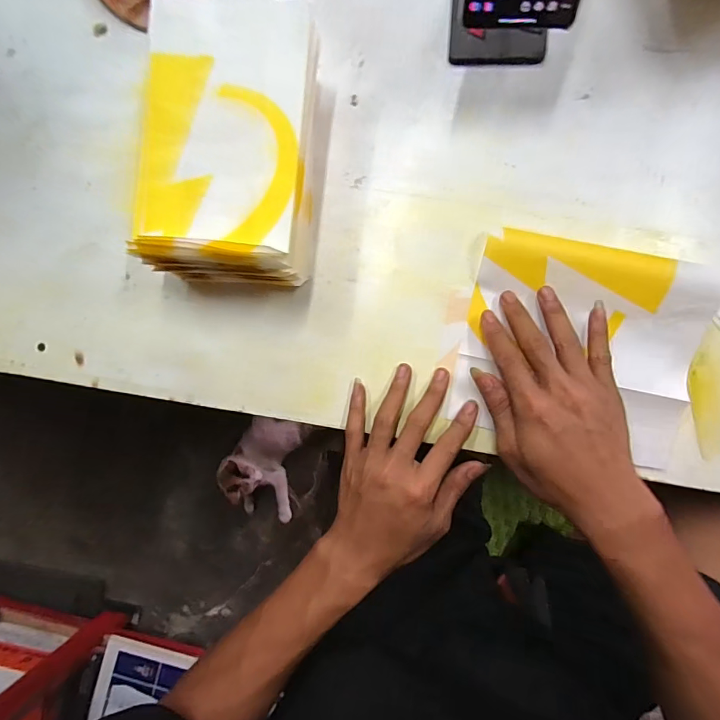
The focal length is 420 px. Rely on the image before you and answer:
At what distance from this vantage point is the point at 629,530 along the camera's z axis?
0.886 ft

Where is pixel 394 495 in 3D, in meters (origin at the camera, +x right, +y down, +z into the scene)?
(0.026, 0.101, 0.312)

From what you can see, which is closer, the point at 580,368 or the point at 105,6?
the point at 580,368

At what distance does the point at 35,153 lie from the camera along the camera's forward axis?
1.323 ft

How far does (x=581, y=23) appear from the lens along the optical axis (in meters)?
0.347

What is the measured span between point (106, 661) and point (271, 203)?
1.149 m

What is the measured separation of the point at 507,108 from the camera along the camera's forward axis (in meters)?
0.356

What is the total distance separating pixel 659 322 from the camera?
32.6 cm

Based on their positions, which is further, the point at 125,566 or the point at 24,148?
the point at 125,566

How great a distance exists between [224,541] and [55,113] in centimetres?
100.2

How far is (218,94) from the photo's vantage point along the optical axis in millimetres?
309

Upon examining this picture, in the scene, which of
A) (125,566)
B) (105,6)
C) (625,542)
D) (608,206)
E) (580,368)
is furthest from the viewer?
(125,566)

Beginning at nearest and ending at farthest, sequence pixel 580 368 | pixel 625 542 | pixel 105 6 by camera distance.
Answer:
pixel 625 542
pixel 580 368
pixel 105 6

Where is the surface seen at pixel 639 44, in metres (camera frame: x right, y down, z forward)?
(0.226, -0.253, 0.345)

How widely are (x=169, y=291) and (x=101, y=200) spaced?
0.105 m

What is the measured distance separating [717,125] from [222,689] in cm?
59.4

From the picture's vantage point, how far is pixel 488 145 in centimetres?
35.7

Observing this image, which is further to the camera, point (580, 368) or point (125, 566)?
point (125, 566)

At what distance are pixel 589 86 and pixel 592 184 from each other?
0.080 m

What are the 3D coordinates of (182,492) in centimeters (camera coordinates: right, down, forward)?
(-50.7, 38.3, 120.9)

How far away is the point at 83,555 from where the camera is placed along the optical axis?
48.42 inches

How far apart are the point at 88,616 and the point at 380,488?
4.226 feet

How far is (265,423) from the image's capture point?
100.1 cm
